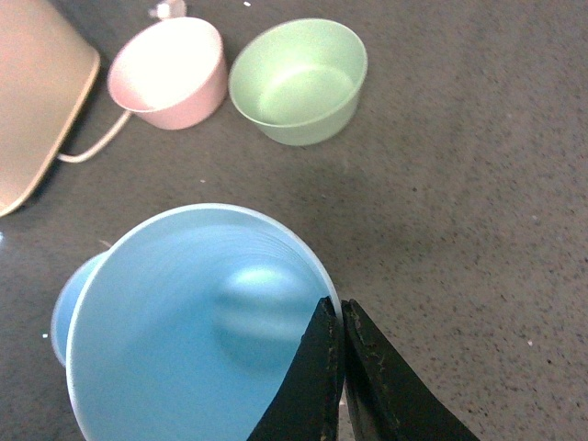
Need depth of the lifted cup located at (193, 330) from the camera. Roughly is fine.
154 millimeters

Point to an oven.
no oven visible

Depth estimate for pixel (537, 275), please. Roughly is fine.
248 millimeters

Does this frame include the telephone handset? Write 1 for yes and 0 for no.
0

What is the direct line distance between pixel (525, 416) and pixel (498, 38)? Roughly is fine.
311 millimeters

